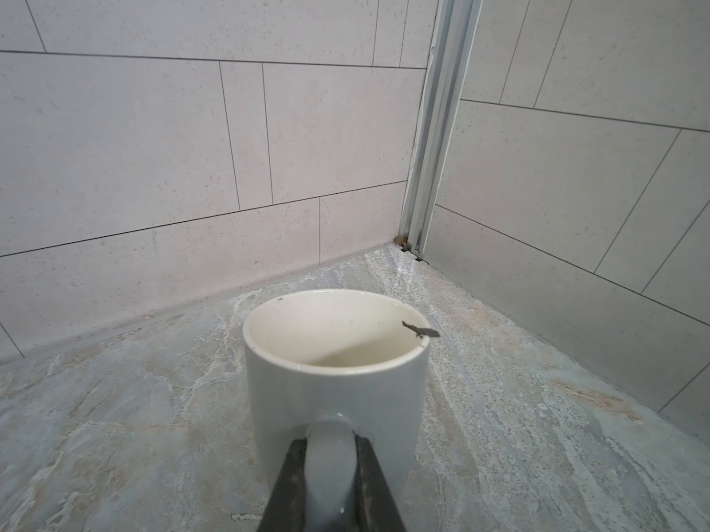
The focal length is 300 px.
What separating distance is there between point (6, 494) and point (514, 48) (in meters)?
0.519

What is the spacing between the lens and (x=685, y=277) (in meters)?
0.268

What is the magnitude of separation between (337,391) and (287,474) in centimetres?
2.7

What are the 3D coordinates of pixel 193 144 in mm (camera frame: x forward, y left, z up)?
(264, 146, 101)

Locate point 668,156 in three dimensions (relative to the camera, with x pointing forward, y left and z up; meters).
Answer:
(0.264, -0.246, 0.080)

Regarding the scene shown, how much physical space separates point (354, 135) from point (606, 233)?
0.269 metres

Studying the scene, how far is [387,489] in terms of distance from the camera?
0.069 meters

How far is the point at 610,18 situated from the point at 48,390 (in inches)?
20.45

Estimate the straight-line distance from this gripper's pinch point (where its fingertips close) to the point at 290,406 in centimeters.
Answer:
1.9

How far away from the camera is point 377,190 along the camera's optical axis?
41.9cm

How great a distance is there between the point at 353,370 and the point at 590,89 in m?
0.336

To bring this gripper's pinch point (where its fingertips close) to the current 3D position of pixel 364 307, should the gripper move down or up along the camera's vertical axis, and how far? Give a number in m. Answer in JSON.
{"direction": "up", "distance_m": 0.036}

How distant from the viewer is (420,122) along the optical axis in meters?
0.406

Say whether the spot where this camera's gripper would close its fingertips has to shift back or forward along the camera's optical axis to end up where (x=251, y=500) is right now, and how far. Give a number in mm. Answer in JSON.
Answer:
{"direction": "forward", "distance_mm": 69}

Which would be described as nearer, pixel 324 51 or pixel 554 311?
pixel 324 51

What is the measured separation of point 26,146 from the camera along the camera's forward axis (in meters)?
0.200

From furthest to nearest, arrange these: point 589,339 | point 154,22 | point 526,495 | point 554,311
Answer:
1. point 554,311
2. point 589,339
3. point 154,22
4. point 526,495

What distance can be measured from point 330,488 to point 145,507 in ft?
0.519

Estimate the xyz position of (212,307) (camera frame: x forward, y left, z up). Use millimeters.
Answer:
(291, 146, -40)

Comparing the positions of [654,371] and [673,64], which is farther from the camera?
[654,371]

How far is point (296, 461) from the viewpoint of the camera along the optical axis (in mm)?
78

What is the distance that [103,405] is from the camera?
0.195 metres

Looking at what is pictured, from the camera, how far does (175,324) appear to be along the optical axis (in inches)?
10.48

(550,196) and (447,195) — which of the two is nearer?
(550,196)

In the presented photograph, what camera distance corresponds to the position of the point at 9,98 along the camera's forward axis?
188 millimetres

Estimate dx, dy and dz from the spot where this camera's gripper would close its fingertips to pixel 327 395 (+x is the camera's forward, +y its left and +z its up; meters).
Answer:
(0.003, 0.000, 0.018)

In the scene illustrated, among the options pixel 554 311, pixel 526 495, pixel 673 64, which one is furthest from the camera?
pixel 554 311
